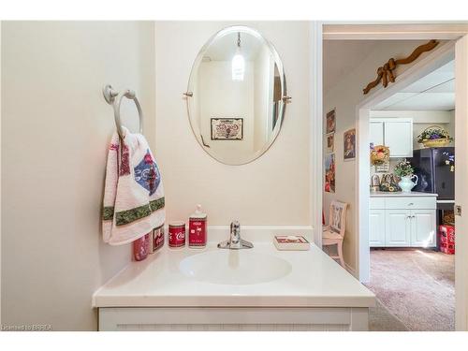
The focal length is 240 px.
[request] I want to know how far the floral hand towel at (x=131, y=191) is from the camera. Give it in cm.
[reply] Around 69.0 centimeters.
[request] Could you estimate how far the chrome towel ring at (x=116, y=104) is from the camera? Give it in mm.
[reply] Around 701 millimeters.
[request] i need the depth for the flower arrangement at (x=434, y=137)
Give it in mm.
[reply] Around 3035 millimeters.
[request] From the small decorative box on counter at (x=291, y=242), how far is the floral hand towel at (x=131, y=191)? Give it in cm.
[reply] Around 62.8 centimeters.
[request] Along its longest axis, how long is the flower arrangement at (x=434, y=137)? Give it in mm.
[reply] Around 423 millimeters.
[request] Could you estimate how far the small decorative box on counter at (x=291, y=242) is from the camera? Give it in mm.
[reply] Around 965 millimeters.
